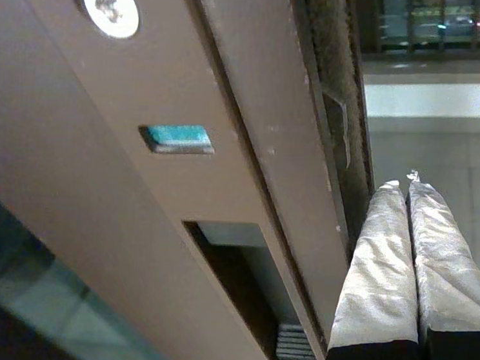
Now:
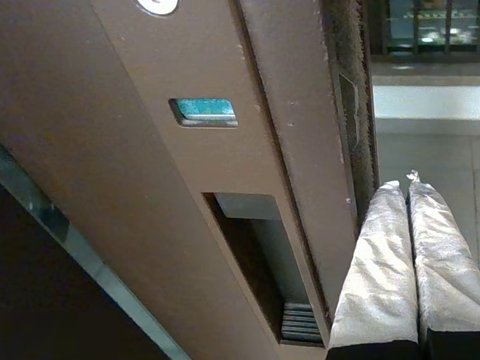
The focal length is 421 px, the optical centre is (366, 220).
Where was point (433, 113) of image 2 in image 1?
[428, 111]
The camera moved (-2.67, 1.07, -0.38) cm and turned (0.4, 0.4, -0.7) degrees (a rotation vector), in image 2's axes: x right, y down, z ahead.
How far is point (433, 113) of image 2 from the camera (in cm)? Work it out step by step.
In image 1: (428, 111)
Lens distortion: small
With the camera's turn undone = (428, 111) rotated by (-0.4, -0.4, 0.7) degrees = (426, 115)
Shift in x = 426 - 433 = -7 px, too small to triangulate
Depth by eye: about 183.7 cm
